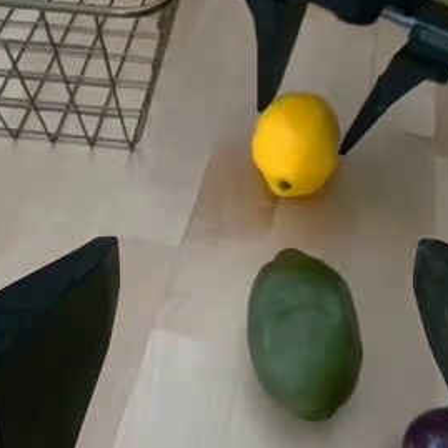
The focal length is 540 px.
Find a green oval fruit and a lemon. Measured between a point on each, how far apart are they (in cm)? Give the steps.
Green oval fruit: pixel (305, 342), depth ≈ 22.7 cm
Lemon: pixel (297, 130), depth ≈ 29.8 cm
Difference in the image plane ≈ 9.4 cm
Depth difference = 29.8 - 22.7 = 7.1 cm
Distance = √(difference in the image plane² + depth difference²) = √(9.4² + 7.1²) = 11.8 cm
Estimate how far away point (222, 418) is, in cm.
24.7
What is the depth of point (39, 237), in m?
0.30
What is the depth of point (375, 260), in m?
0.30
